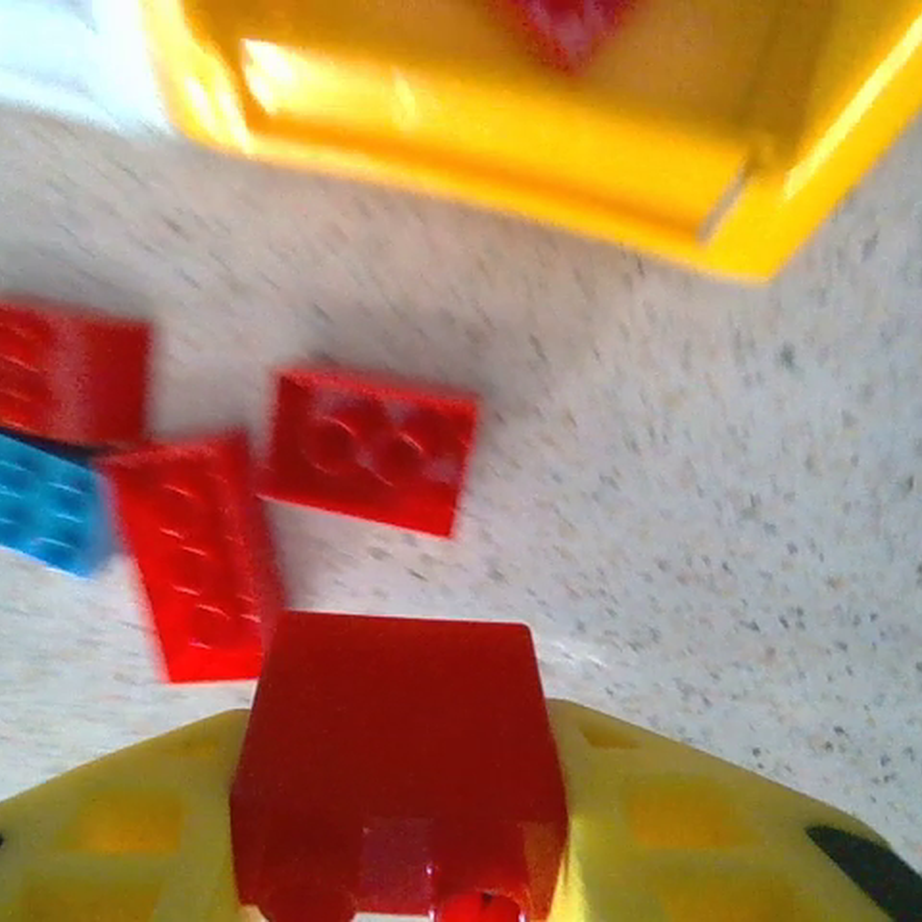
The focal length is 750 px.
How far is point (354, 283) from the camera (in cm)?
18.5
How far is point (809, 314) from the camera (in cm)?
16.8
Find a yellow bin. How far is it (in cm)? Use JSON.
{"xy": [719, 123], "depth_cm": 12.4}
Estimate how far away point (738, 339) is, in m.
0.17
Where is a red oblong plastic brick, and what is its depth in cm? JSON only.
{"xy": [365, 446], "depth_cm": 17.3}
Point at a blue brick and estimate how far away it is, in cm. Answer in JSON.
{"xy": [31, 500], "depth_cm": 19.6}
